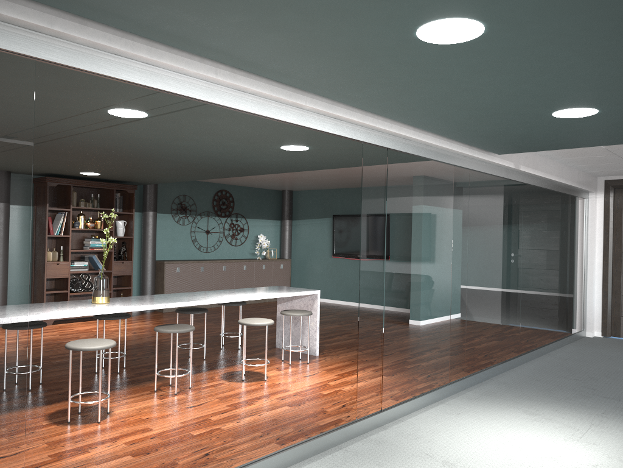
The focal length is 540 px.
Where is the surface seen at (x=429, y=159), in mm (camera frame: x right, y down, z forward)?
(896, -567, 4107)

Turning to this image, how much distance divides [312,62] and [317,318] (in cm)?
374

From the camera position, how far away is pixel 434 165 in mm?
4166

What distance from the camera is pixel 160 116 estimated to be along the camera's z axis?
3.55 m

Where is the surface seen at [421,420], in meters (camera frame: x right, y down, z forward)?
(0.77, 1.30, 3.77)

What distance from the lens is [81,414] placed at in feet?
12.2

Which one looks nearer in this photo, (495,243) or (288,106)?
(288,106)

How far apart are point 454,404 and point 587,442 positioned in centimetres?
98

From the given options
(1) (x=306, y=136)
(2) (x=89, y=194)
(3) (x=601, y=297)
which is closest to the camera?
(1) (x=306, y=136)

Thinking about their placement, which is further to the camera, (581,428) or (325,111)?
(581,428)

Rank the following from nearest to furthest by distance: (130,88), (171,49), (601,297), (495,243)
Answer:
1. (171,49)
2. (130,88)
3. (495,243)
4. (601,297)

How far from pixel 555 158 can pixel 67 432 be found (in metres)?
5.35

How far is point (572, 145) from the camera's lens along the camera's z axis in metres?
4.25

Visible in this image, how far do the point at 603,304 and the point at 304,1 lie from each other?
7083mm

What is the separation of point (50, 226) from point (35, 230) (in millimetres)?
281

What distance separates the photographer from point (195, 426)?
355 centimetres

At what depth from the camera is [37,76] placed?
2715 millimetres

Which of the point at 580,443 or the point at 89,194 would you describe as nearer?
the point at 580,443

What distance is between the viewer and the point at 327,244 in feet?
34.8

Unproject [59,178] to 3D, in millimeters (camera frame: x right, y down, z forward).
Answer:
(-3396, -743, 7283)

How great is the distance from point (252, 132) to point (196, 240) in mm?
5878

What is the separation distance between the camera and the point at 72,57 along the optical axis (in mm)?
2031

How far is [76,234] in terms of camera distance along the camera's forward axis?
312 inches
